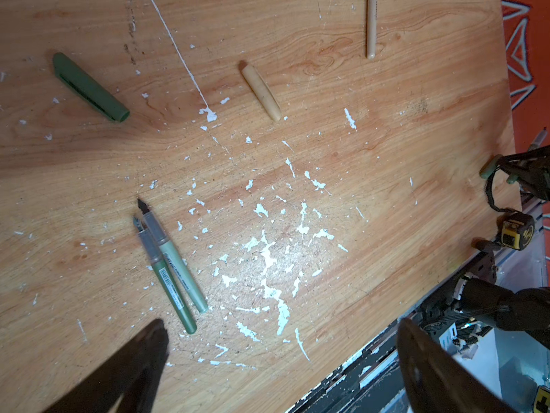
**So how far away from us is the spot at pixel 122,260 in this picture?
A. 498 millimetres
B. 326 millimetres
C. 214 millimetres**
C

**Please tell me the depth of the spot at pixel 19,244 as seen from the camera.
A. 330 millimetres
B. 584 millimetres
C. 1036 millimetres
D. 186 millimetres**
D

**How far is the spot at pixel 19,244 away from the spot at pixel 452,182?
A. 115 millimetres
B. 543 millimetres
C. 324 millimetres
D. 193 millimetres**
B

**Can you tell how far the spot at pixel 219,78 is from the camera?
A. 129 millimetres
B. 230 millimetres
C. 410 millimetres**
B

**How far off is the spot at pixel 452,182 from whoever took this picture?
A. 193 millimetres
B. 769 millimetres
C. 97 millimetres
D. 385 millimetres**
D

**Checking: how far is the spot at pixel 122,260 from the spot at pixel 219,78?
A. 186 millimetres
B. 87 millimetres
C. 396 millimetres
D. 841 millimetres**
A

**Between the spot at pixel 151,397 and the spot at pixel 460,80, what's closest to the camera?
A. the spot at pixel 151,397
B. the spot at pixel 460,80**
A

